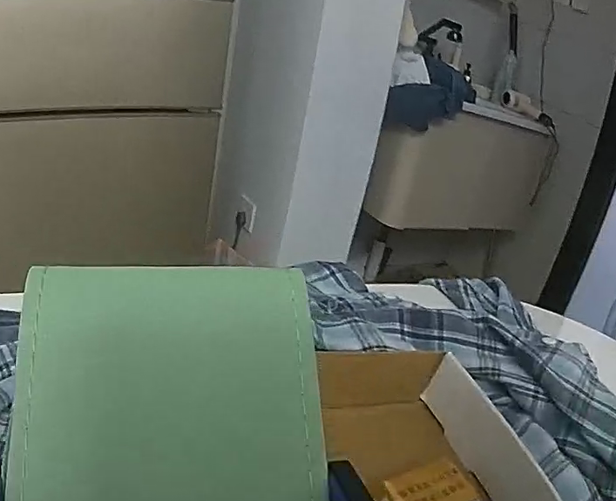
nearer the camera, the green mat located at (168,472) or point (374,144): green mat located at (168,472)
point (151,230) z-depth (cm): 113.6
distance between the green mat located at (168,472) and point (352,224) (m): 1.457
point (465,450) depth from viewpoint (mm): 306
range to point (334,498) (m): 0.106
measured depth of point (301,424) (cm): 11.7
